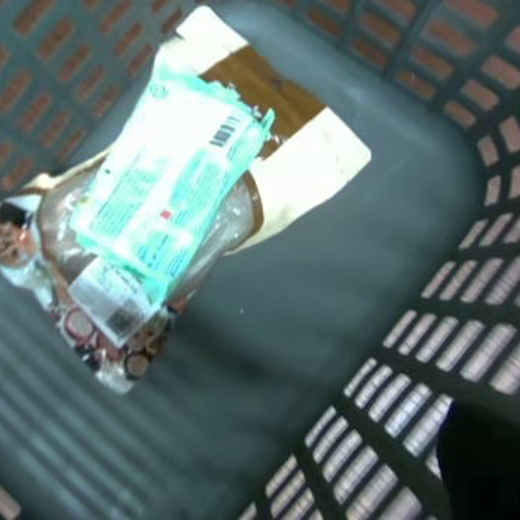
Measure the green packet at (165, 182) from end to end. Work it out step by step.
Actual size: about 12.2 cm
Edge pixels: (119, 265), (219, 85)
Size in pixels = sqrt((219 - 119)^2 + (265 - 85)^2) = 206 px
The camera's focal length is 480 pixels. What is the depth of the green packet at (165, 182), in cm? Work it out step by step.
Depth = focal length * actual size / size in pixels = 480 * 12.2 / 206 = 28.4 cm
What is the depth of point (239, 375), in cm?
31.0
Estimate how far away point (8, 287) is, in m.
0.337
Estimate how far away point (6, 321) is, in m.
0.336
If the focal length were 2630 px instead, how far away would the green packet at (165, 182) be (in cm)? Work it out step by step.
Depth = focal length * actual size / size in pixels = 2630 * 12.2 / 206 = 155.8 cm
